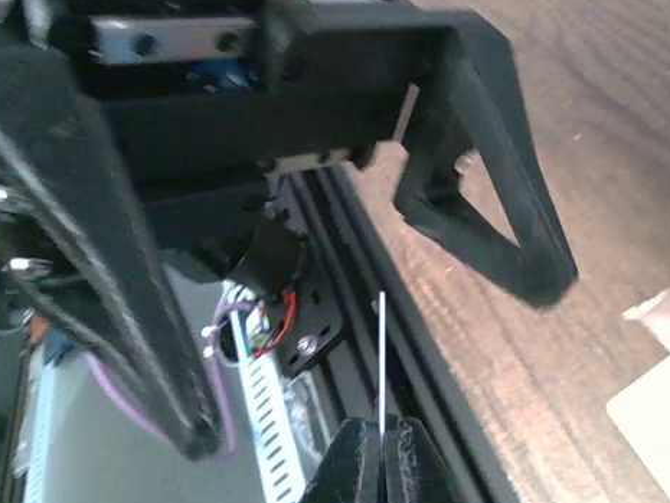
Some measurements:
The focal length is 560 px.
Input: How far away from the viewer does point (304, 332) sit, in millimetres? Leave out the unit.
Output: 443
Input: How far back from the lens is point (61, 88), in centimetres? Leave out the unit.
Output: 10.4
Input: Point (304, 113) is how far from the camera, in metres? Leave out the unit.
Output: 0.165
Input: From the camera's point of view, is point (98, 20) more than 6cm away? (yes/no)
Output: Yes.
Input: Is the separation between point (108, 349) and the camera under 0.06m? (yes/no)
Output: No.
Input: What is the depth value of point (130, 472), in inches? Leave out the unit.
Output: 21.7
